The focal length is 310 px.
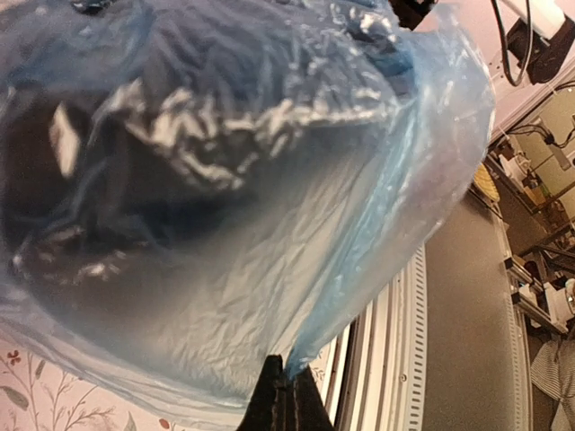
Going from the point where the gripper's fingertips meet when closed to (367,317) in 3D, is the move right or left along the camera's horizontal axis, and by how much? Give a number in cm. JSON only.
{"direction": "right", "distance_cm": 11.1}

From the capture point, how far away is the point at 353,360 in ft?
1.119

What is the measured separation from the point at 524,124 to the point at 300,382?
85.0 centimetres

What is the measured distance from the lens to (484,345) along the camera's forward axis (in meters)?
0.472

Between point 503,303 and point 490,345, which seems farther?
point 503,303

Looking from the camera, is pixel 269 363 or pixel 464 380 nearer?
pixel 269 363

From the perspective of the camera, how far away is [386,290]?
425 millimetres

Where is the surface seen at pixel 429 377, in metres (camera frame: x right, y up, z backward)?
(0.213, -0.246, -0.374)

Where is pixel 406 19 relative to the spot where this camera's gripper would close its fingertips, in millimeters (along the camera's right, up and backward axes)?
(109, 224, -129)

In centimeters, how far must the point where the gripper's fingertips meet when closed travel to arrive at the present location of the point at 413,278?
43.4

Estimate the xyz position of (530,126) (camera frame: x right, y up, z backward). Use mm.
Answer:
(631, 220, -591)

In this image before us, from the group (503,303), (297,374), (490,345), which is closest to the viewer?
(297,374)

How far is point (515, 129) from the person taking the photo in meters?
0.619

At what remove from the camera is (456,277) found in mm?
532

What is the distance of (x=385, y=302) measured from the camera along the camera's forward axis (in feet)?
1.353

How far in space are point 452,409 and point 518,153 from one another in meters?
1.216

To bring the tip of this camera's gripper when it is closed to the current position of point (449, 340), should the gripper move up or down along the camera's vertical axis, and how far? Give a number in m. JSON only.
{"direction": "down", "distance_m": 0.166}

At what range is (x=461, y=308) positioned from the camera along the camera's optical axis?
1.609 feet

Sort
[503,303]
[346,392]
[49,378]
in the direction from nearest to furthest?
[49,378] → [346,392] → [503,303]

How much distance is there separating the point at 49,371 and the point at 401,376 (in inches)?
16.11

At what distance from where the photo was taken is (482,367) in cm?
43.8

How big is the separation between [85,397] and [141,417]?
2.09 inches

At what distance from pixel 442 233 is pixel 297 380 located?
1.994 feet

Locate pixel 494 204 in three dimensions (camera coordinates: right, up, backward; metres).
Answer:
(0.659, 0.023, -0.810)

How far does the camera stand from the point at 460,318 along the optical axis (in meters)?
0.475

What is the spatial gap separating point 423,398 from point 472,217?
530 millimetres

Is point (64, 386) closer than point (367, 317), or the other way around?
point (64, 386)
